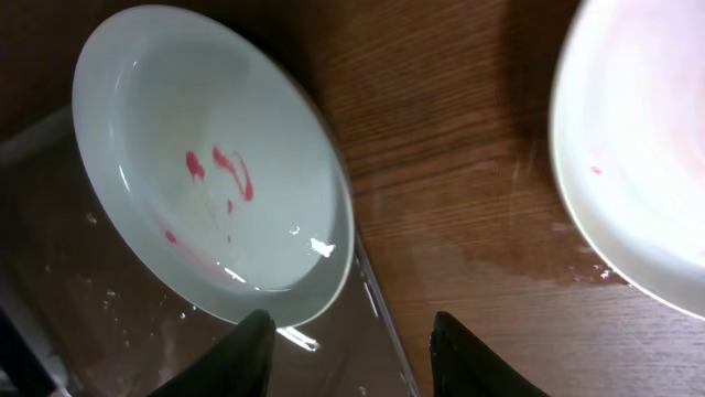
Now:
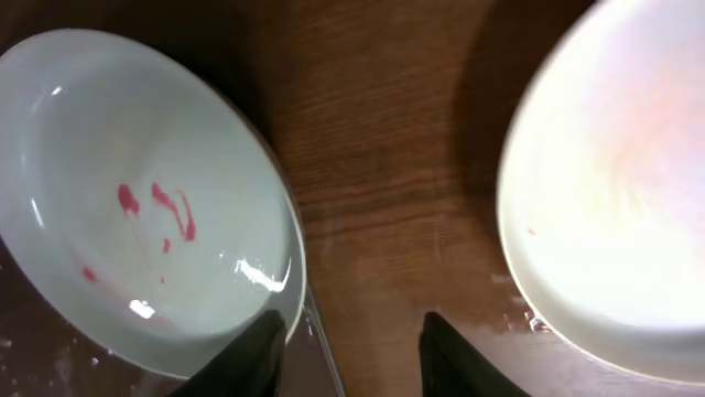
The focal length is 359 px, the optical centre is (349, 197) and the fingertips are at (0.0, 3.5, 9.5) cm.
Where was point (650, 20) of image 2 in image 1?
out of view
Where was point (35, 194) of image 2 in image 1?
[123, 163]
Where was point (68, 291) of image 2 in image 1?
[157, 253]
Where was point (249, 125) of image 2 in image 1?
[298, 87]
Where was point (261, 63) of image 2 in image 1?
[302, 21]
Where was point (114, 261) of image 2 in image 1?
[188, 224]
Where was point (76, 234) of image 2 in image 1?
[157, 199]
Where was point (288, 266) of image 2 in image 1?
[336, 230]
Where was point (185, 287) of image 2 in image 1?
[249, 245]
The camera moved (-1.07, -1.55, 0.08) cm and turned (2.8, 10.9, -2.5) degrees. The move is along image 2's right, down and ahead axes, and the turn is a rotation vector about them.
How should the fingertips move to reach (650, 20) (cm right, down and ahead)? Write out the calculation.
In image 1: out of view, so can't triangulate
Depth by eye ≈ 13.7 cm
Right of the camera = (x - centre x) * depth / focal length = (650 - 349) * 13.7 / 359 = 11.5 cm
Down from the camera = (y - centre y) * depth / focal length = (20 - 197) * 13.7 / 359 = -6.8 cm
Offset = (right, down, depth) - fingertips = (11.5, -6.8, 13.7) - (0.0, 3.5, 9.5) = (11.5, -10.3, 4.2) cm
Between the fingers? no
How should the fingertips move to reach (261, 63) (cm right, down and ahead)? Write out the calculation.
In image 1: (302, 21)
Lens distortion: small
Corrected for the turn = (302, 21) rotated by (-2.8, -10.9, 2.5) degrees = (240, 32)
Parallax in y = 32 - 63 = -31 px
Pixels from centre = 32 - 197 = -165 px
Depth = (focal length * move down - pixels from centre * move ahead) / parallax = (359 * (-1.55) - (-165) * 0.08) / (-31) = (-556.45 - (-13.2)) / (-31) = -543.25 / (-31) = 17.5 cm
Right of the camera = (x - centre x) * depth / focal length = (261 - 349) * 17.5 / 359 = -4.3 cm
Down from the camera = (y - centre y) * depth / focal length = (63 - 197) * 17.5 / 359 = -6.5 cm
Offset = (right, down, depth) - fingertips = (-4.3, -6.5, 17.5) - (0.0, 3.5, 9.5) = (-4.3, -10.0, 8.0) cm
Between the fingers? no
